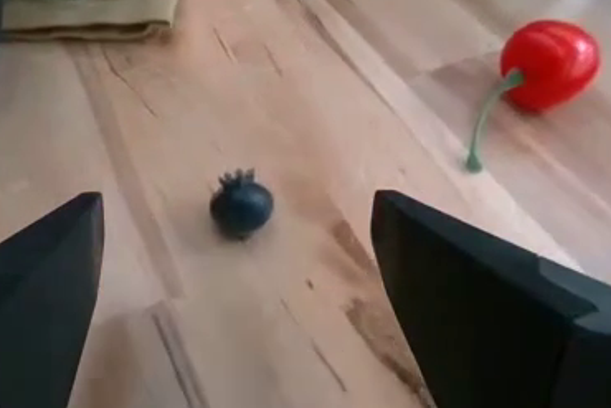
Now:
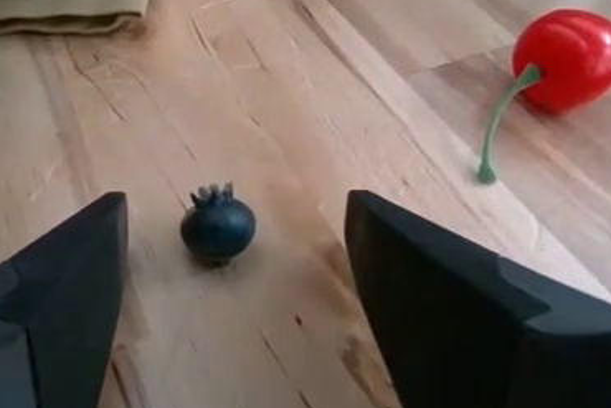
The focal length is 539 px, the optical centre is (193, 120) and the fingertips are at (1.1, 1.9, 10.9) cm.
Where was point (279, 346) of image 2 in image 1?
[294, 305]
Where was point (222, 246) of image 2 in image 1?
[245, 222]
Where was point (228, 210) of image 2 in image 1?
[250, 191]
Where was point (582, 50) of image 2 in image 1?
[558, 56]
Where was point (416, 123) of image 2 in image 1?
[414, 119]
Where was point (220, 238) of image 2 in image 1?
[243, 215]
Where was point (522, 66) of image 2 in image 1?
[507, 70]
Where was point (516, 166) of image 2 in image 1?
[502, 157]
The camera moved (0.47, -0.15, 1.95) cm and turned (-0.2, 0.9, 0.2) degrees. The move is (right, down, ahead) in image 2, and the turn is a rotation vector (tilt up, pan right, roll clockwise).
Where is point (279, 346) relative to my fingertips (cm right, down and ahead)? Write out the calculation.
Same point in image 1: (294, 305)
Lens distortion: small
With the camera's turn undone = (294, 305) rotated by (0.2, -0.9, -0.2) degrees = (286, 302)
Disparity in y = 302 - 346 = -44 px
Pixels from centre = 302 - 120 = 182 px
Depth = (focal length * move down - pixels from centre * move ahead) / disparity = (539 * (-0.15) - 182 * 1.95) / (-44) = (-80.85 - 354.9) / (-44) = -435.75 / (-44) = 9.9 cm
Right of the camera = (x - centre x) * depth / focal length = (279 - 193) * 9.9 / 539 = 1.6 cm
Down from the camera = (y - centre y) * depth / focal length = (346 - 120) * 9.9 / 539 = 4.2 cm
From the fingertips = (right, down, depth) - fingertips = (1.6, 4.2, 9.9) - (1.1, 1.9, 10.9) = (0.5, 2.3, -1.0) cm
Between the fingers? no
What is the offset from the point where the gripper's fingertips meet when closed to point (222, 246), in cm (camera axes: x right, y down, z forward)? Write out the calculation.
Same point in image 1: (245, 222)
Lens distortion: small
With the camera's turn undone = (245, 222) rotated by (0.2, -0.9, -0.2) degrees = (237, 220)
Disparity in y = 220 - 246 = -26 px
Pixels from centre = 220 - 120 = 100 px
Depth = (focal length * move down - pixels from centre * move ahead) / disparity = (539 * (-0.15) - 100 * 1.95) / (-26) = (-80.85 - 195) / (-26) = -275.85 / (-26) = 10.6 cm
Right of the camera = (x - centre x) * depth / focal length = (222 - 193) * 10.6 / 539 = 0.6 cm
Down from the camera = (y - centre y) * depth / focal length = (246 - 120) * 10.6 / 539 = 2.5 cm
From the fingertips = (right, down, depth) - fingertips = (0.6, 2.5, 10.6) - (1.1, 1.9, 10.9) = (-0.5, 0.6, -0.3) cm
Between the fingers? yes
